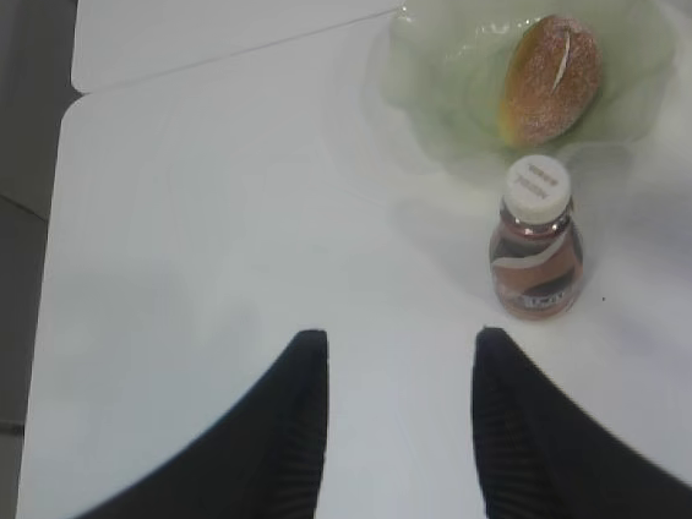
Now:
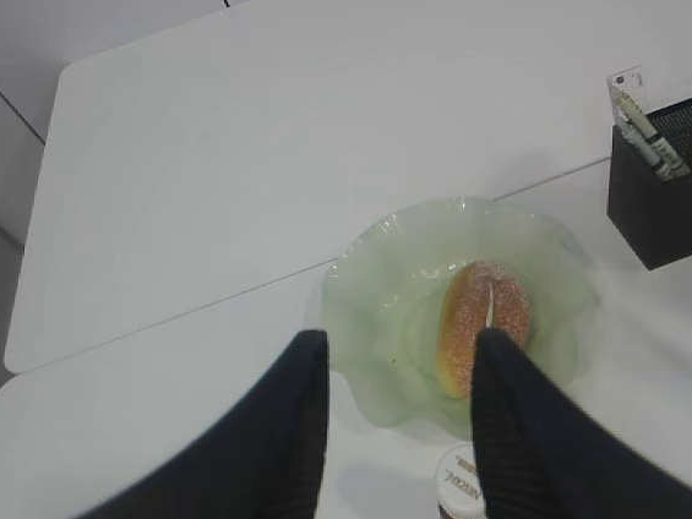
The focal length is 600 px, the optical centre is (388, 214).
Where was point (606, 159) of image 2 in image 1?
out of view
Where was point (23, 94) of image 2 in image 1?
out of view
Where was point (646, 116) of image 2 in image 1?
out of view
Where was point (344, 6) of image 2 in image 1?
out of view
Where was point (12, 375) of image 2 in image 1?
[79, 94]
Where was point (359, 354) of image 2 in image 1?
[422, 99]
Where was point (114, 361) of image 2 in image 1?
[180, 90]
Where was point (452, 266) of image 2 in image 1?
[524, 22]
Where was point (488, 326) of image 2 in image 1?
[559, 76]
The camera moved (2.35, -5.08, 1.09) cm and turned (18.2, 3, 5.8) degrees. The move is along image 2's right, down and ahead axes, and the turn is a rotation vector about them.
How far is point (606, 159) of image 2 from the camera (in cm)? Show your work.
In image 1: out of view, so can't triangulate
Depth by eye ~ 60.5 cm
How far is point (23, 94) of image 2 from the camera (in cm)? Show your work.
In image 1: out of view, so can't triangulate
Depth by eye ~ 103.3 cm
